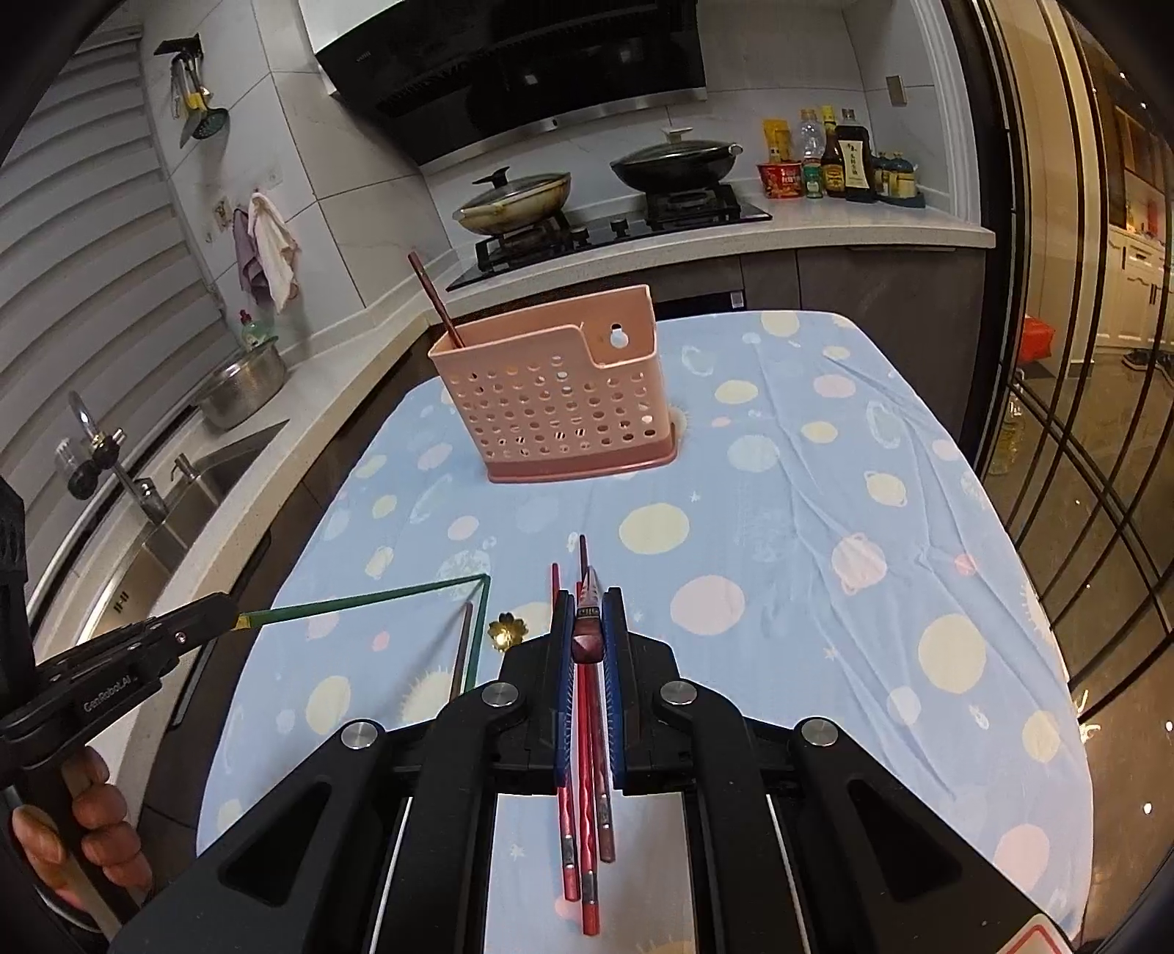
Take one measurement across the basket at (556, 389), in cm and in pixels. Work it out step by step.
True span ~ 15.9 cm
Edges: (536, 306), (568, 479)
Span in pixels = sqrt((568 - 536)**2 + (479 - 306)**2) = 176 px
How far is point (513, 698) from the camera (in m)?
0.072
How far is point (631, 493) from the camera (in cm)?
38.4
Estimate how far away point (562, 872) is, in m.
0.180
